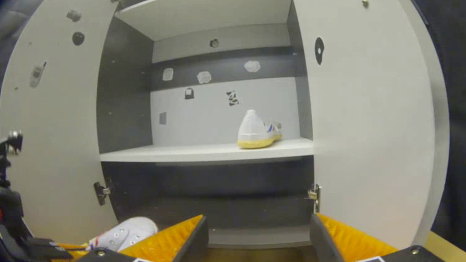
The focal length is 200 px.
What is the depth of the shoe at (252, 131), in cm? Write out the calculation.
Real span ≈ 6.9 cm
Edge pixels: (240, 125), (273, 142)
Apparent span = √((273 - 240)² + (142 - 125)²) = 37 px
Depth = focal length · real span / apparent span = 200 · 6.9 / 37 = 37.3 cm
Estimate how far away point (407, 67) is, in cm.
8.9
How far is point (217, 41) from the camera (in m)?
0.590
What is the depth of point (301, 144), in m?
0.366
